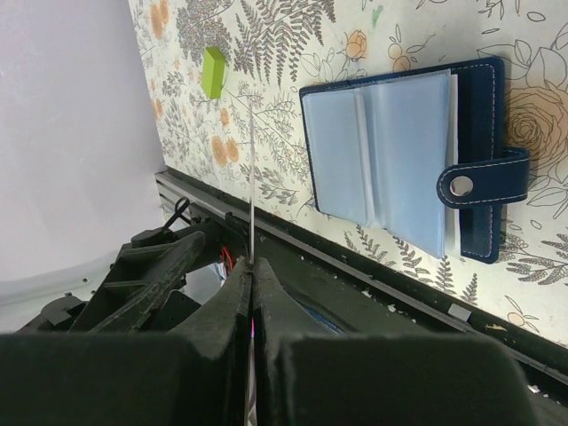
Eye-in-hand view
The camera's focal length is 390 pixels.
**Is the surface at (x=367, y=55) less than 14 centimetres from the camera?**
nope

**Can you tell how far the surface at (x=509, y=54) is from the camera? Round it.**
18 centimetres

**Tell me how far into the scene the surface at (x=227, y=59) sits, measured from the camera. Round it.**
39 centimetres

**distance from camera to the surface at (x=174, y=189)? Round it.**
70 centimetres

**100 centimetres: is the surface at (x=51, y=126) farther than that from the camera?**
nope

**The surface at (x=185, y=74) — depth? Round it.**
50 centimetres

